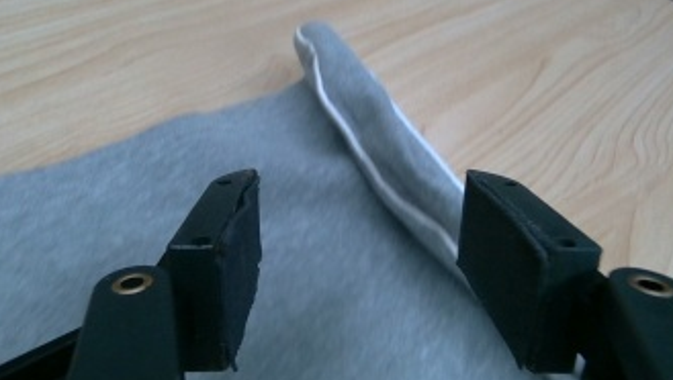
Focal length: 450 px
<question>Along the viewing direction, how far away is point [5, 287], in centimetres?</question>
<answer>approx. 14.9 centimetres</answer>
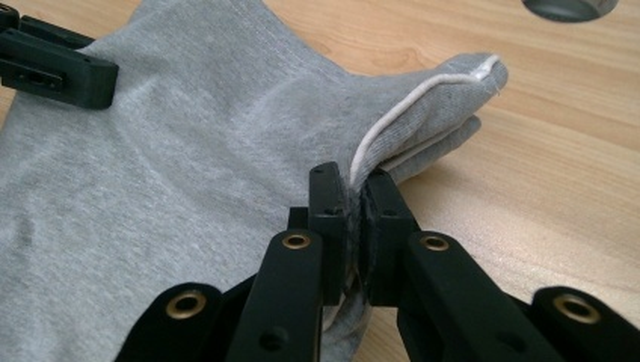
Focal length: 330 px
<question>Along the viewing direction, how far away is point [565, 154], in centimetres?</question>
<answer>approx. 15.2 centimetres</answer>
